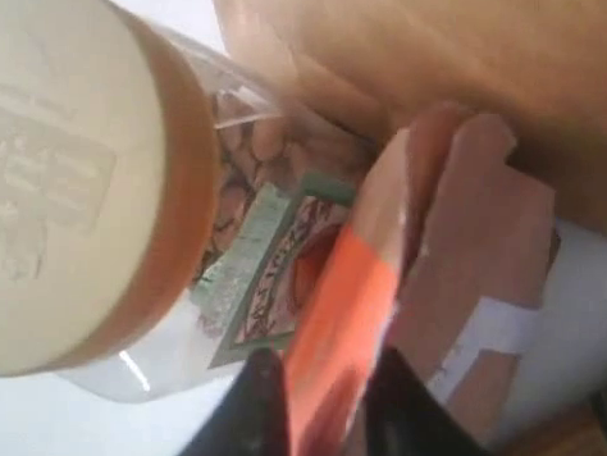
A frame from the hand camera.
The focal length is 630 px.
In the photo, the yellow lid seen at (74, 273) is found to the left of the gripper.
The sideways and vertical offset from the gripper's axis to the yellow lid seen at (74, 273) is 48mm left and 21mm up.
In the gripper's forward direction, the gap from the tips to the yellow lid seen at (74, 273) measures 12mm.
